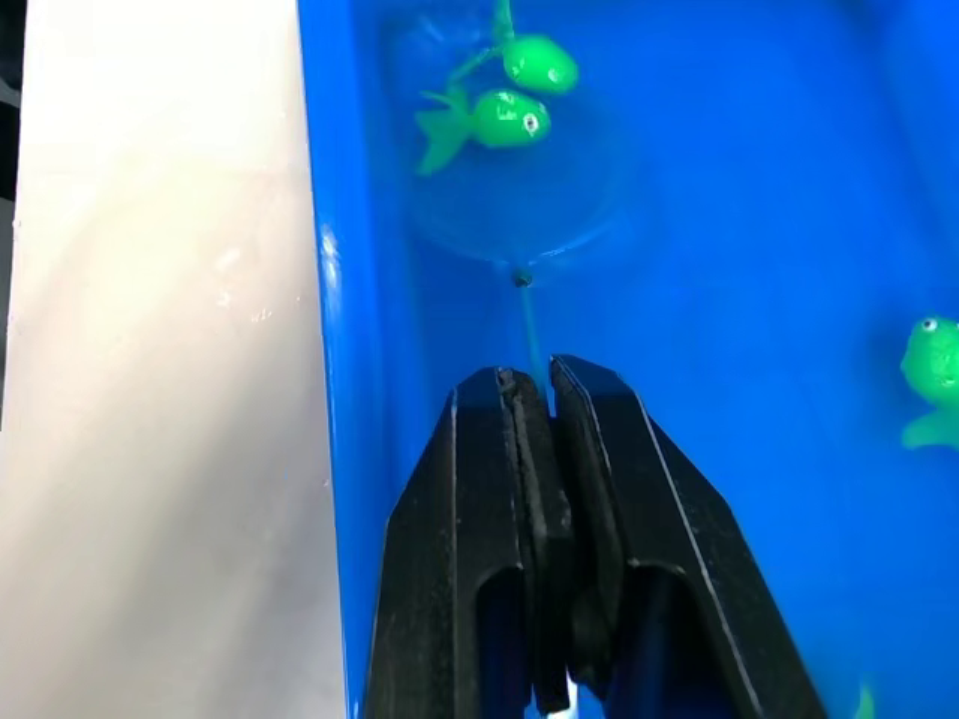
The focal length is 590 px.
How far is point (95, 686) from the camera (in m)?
0.152
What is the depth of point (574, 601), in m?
0.062
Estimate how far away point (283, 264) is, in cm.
19.1
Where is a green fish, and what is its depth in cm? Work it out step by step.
Pixel: (507, 119)
Opposite edges: (425, 134), (547, 111)
Span in the image = √((547 − 425)² + (134 − 111)²) = 124 px
Real span ≈ 3.6 cm
Distance = focal length × real span ÷ span in the image = 590 × 3.6 ÷ 124 = 17.1 cm
